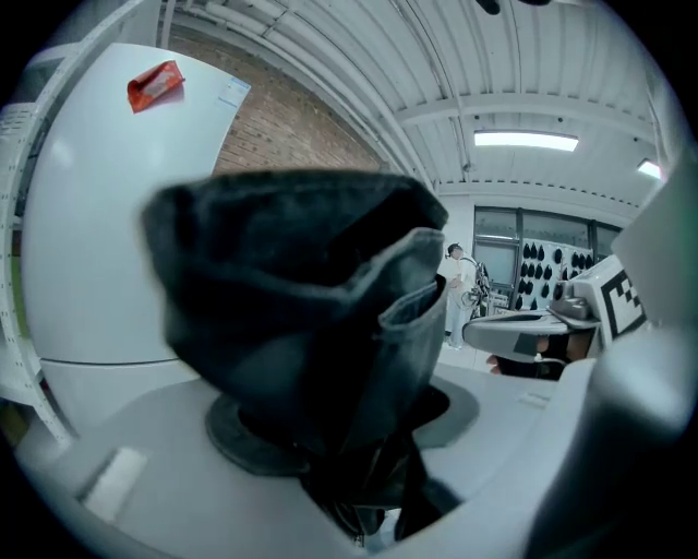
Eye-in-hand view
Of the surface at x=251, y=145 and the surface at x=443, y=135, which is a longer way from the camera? The surface at x=443, y=135
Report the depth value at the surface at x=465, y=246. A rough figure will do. 2.7m
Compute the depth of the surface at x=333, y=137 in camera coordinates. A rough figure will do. 1.3m
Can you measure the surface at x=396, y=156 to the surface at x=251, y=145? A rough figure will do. 1.8m
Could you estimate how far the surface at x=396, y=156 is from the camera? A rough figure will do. 1.8m
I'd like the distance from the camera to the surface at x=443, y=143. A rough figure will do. 1.8m
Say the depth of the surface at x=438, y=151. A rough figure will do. 1.9m
